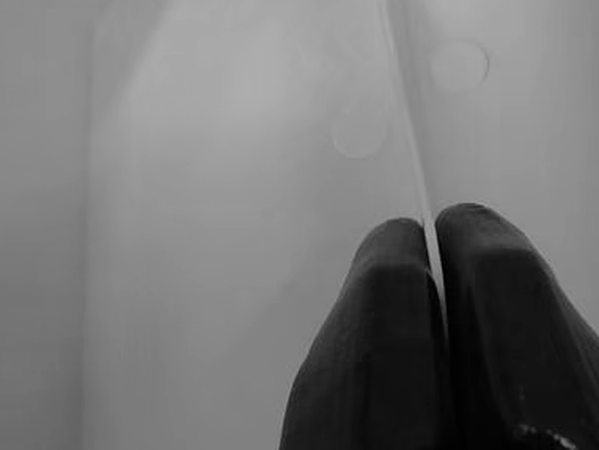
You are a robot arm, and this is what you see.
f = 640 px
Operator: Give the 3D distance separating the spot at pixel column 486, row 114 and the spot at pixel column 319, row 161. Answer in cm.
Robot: 4.1
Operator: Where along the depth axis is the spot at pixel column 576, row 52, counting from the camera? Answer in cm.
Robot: 12.8
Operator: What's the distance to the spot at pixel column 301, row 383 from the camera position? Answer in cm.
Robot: 7.0
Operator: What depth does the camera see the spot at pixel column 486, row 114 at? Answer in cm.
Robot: 14.4
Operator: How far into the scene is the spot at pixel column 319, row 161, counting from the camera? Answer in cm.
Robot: 15.1
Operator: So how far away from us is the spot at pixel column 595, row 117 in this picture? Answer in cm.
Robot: 12.3
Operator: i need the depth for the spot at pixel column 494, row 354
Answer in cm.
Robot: 6.1
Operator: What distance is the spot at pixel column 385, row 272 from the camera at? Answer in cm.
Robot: 7.1
